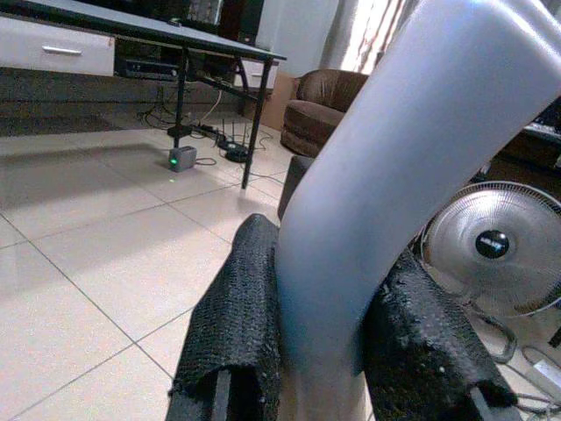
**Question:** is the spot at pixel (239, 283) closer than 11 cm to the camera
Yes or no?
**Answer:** Yes.

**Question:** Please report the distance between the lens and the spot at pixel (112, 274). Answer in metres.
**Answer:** About 0.957 m.

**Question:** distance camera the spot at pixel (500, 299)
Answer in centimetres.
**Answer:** About 106.9 cm.

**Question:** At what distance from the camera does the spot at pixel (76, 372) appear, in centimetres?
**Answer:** About 70.8 cm.

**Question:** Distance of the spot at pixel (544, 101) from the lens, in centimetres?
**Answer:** About 5.9 cm.

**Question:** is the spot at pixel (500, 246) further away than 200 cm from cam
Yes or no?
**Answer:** No.

